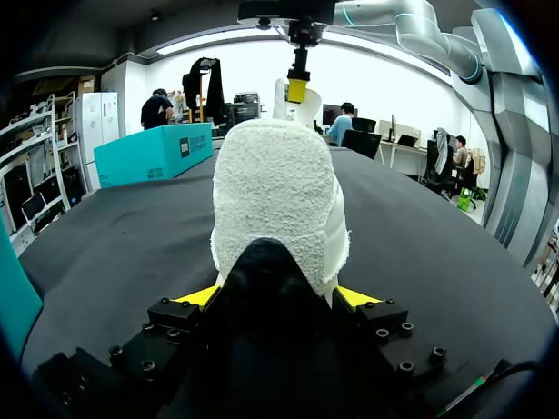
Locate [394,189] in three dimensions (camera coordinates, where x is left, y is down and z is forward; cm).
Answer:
(-25.0, -4.6, 36.5)

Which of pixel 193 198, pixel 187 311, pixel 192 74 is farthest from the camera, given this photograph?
pixel 192 74

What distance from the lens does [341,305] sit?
83 millimetres

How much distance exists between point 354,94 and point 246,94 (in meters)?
1.795

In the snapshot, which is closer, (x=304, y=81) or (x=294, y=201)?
(x=294, y=201)

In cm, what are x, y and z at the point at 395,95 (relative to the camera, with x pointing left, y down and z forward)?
(-213.5, -212.0, 260.4)

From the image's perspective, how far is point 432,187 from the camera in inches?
83.44

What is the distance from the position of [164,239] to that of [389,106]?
3.812 meters

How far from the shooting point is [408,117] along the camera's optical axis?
9.022 feet

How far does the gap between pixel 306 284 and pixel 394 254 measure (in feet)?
0.477

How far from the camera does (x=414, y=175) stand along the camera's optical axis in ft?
10.637

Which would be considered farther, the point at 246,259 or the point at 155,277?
the point at 155,277

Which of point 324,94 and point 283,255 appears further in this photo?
point 324,94

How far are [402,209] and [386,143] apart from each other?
2937mm

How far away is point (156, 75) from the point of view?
7.904 feet

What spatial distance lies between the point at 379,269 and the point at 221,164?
0.516 feet

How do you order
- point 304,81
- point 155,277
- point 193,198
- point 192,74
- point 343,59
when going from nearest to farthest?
1. point 155,277
2. point 304,81
3. point 193,198
4. point 192,74
5. point 343,59

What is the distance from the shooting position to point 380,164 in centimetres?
60.1

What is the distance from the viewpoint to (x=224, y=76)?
2.532 metres

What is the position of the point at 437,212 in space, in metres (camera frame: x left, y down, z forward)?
(-0.292, 0.002, 0.266)

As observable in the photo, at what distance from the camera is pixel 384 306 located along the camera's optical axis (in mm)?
64

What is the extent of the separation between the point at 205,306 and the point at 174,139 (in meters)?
0.485

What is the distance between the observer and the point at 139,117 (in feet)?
8.319
